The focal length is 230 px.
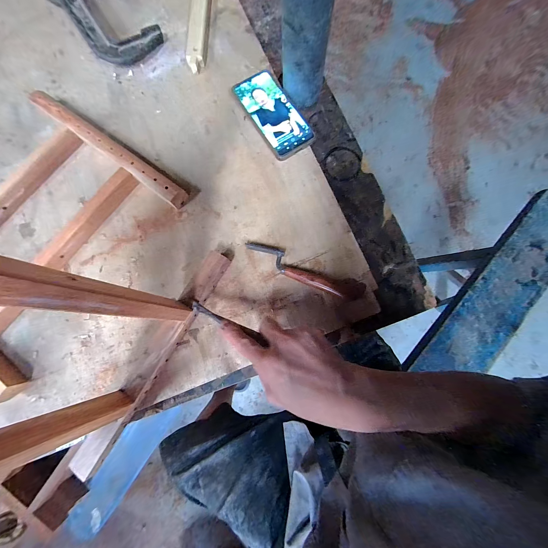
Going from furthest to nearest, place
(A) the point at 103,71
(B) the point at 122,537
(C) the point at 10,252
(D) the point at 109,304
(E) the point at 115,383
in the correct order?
(B) the point at 122,537 → (A) the point at 103,71 → (C) the point at 10,252 → (E) the point at 115,383 → (D) the point at 109,304

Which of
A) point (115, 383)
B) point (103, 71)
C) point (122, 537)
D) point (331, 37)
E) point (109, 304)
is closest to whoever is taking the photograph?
point (109, 304)

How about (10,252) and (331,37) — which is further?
(331,37)

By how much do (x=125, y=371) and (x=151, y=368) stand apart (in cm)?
7.0

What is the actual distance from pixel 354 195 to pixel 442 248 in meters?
0.904

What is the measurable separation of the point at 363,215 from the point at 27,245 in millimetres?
555

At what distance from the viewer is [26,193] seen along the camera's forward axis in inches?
15.21

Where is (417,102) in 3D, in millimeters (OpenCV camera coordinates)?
(737, -882, 1198)

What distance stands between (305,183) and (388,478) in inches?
15.45

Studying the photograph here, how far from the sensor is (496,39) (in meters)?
1.177

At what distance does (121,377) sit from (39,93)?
0.493 metres

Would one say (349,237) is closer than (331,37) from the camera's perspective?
Yes

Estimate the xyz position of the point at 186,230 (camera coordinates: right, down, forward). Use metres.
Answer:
(-0.142, -0.070, 0.378)

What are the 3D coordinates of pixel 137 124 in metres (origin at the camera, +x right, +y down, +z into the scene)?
(-0.246, -0.268, 0.419)

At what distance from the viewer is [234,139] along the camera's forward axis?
40.8cm

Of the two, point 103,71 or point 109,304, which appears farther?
point 103,71

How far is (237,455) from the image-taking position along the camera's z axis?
1.636ft

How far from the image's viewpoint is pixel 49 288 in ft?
0.471

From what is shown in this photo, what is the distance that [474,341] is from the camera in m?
0.554

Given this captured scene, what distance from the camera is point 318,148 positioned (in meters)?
0.422

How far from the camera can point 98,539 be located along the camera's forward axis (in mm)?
909

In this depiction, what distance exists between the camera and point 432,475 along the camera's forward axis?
0.201 metres

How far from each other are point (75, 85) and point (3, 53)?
0.175 m
